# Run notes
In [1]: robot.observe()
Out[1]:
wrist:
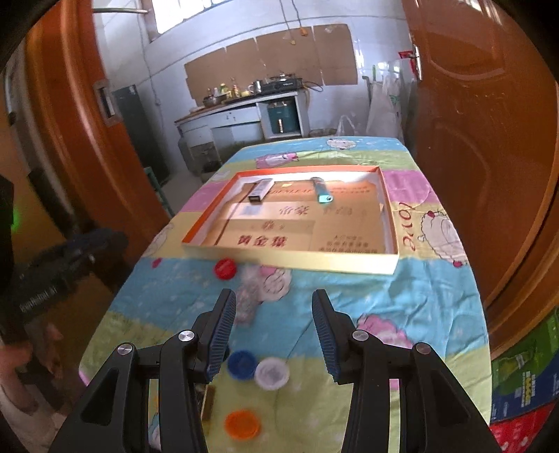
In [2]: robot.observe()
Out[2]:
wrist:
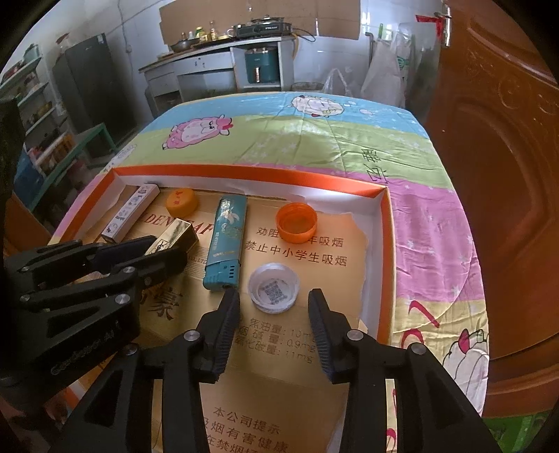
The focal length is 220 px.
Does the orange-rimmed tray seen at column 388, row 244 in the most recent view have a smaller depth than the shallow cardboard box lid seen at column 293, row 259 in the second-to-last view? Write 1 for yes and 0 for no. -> 1
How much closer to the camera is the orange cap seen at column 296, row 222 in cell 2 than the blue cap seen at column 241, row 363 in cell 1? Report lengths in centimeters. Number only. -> 2.7
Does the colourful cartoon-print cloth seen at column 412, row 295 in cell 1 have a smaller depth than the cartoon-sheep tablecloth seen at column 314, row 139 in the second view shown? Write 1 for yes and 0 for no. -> 1
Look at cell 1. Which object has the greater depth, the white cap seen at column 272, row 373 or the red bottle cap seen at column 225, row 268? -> red bottle cap
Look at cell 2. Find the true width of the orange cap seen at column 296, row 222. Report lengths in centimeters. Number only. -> 2.9
